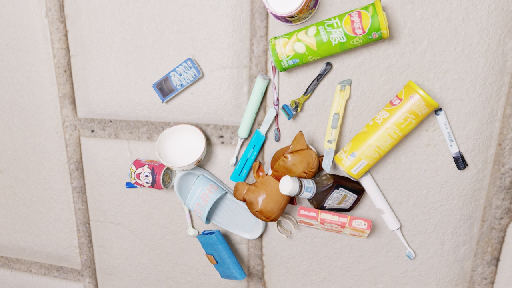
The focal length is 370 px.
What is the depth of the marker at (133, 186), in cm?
92.7
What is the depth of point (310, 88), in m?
0.751
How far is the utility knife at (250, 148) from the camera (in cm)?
82.1
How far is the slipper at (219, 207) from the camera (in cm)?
86.0
